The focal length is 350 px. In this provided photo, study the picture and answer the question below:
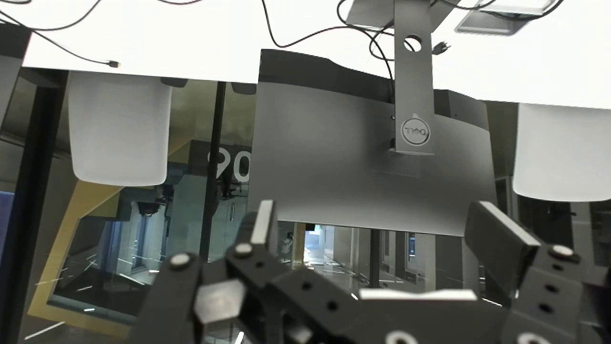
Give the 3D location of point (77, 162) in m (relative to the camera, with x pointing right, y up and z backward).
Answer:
(-0.990, 0.041, -1.523)

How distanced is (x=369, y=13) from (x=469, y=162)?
42.8 cm

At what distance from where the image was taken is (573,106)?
1.326m

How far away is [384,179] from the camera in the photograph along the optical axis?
726mm

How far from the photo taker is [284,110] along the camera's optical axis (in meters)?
0.708

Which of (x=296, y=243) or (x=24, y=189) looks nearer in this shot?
(x=24, y=189)

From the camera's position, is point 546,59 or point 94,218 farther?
point 94,218

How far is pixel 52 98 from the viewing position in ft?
6.246

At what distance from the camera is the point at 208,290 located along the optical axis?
108mm

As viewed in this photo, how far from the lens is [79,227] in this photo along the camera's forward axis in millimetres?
4479

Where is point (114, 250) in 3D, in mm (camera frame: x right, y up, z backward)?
(-2493, -1030, -4595)

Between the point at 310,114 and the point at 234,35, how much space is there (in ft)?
1.444

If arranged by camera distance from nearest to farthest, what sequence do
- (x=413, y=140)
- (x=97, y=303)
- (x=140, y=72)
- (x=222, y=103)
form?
(x=413, y=140)
(x=140, y=72)
(x=222, y=103)
(x=97, y=303)

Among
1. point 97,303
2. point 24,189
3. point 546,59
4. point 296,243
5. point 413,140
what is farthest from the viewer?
point 296,243

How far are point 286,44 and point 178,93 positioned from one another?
10.762ft

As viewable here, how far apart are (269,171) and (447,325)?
59.7 cm

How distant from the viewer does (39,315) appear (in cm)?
412.8

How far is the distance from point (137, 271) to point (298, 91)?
4.726 m

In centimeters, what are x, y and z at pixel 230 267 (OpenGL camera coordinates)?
(-2.3, -3.0, -11.0)

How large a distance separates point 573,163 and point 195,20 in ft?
4.656

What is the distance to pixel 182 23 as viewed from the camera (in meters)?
0.946

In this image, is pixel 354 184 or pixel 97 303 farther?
pixel 97 303

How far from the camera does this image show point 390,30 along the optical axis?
0.922 meters
